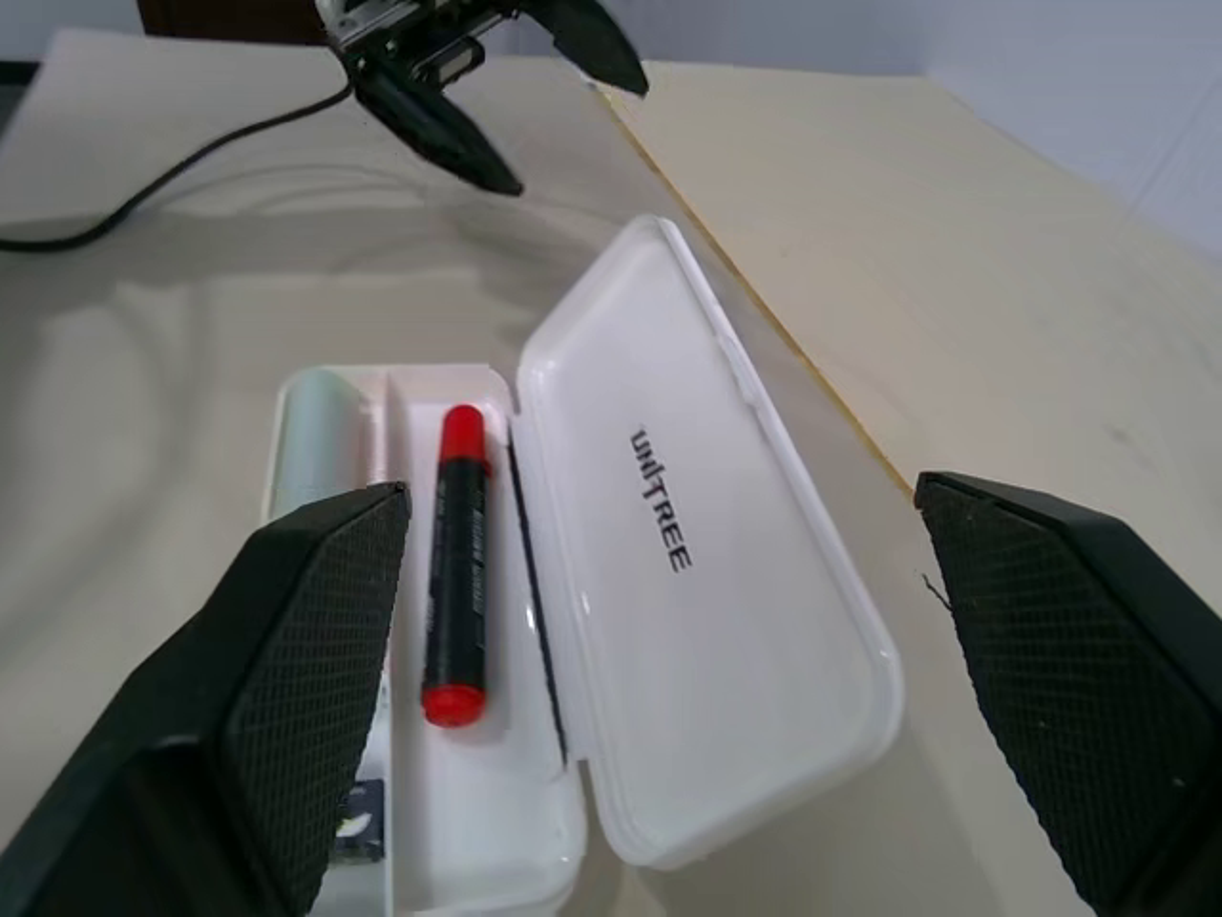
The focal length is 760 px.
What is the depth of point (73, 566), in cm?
22.8
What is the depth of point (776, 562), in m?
0.166
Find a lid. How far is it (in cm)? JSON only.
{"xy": [688, 629], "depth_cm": 18.6}
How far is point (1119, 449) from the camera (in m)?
0.373
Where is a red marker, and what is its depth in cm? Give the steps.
Pixel: (457, 564)
Endpoints: (430, 566), (485, 567)
Apparent span = √((485 - 430)² + (567 - 566)²) = 55 px
True span ≈ 1.6 cm
Distance from the camera = focal length · true span / apparent span = 760 · 1.6 / 55 = 22.1 cm
